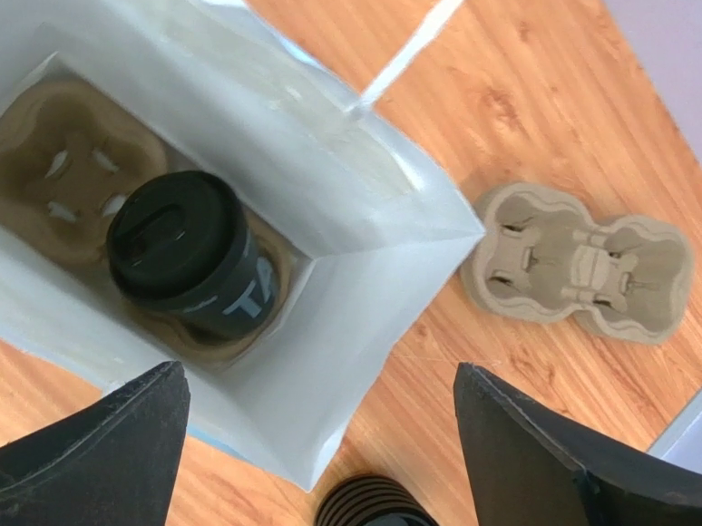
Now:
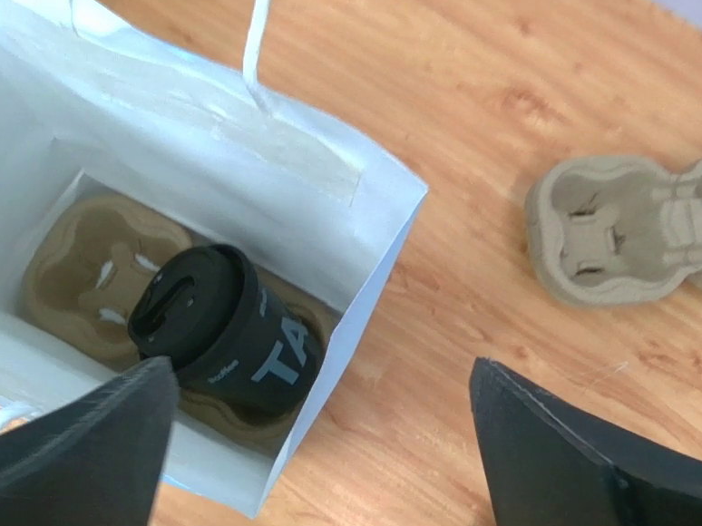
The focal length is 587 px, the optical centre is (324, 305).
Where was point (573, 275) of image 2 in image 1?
[488, 280]
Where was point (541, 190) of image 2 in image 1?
[493, 202]
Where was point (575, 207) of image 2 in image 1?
[509, 221]
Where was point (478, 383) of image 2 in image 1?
on the gripper
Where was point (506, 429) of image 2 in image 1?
on the gripper
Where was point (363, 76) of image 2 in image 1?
[368, 23]
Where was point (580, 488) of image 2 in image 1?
on the gripper
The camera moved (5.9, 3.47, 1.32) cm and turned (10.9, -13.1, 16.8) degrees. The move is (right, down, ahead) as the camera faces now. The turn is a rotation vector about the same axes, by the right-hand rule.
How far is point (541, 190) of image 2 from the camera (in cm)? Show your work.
Same point in image 1: (493, 202)
Lens distortion: small
With the camera's turn undone = (493, 202) rotated by (-10.9, 13.1, -16.8) degrees = (619, 242)
Disparity in x = 619 - 541 = 78 px
Pixels from centre = 619 - 324 = 295 px
Depth = (focal length × move right - pixels from centre × move ahead) / disparity = (587 × 5.9 - 295 × 1.32) / 78 = (3463.3 - 389.4) / 78 = 3073.9 / 78 = 39.4 cm
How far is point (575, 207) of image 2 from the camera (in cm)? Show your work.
Same point in image 1: (509, 221)
Lens distortion: small
With the camera's turn undone = (509, 221) rotated by (-10.9, 13.1, -16.8) degrees = (644, 255)
Disparity in x = 644 - 575 = 69 px
Pixels from centre = 644 - 324 = 320 px
Depth = (focal length × move right - pixels from centre × move ahead) / disparity = (587 × 5.9 - 320 × 1.32) / 69 = (3463.3 - 422.4) / 69 = 3040.9 / 69 = 44.1 cm
